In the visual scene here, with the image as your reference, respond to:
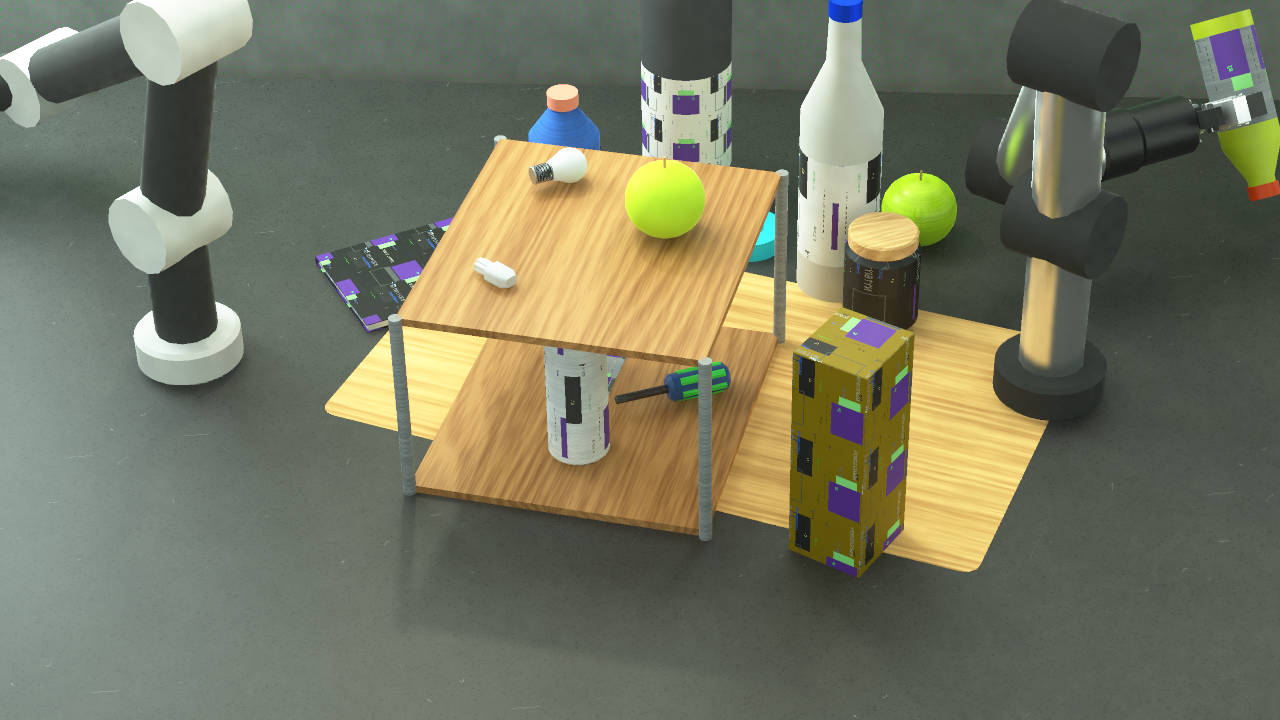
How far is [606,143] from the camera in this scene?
2.67 meters

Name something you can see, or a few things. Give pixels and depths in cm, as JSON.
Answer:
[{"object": "bottle", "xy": [1245, 76], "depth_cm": 243.0}, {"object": "can", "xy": [577, 405], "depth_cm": 217.7}]

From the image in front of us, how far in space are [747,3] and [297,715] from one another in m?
1.05

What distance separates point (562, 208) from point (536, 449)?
210 mm

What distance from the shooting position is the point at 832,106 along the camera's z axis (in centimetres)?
231.5

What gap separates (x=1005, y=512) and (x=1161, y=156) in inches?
17.33

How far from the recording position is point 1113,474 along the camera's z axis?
7.253 feet

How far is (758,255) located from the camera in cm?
248.3

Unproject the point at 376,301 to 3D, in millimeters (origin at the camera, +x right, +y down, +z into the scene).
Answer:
(-248, -55, 2425)

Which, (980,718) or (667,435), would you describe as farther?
(667,435)

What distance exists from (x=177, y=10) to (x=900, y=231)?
2.240ft

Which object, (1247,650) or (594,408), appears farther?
(594,408)

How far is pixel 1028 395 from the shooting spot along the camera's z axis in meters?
2.26

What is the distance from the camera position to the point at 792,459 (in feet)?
6.82

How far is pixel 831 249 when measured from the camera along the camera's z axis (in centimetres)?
239.3

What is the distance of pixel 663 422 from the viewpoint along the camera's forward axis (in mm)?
2268

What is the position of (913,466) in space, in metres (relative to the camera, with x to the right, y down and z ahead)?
(0.236, 0.092, 2.223)

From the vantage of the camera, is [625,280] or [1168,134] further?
[1168,134]
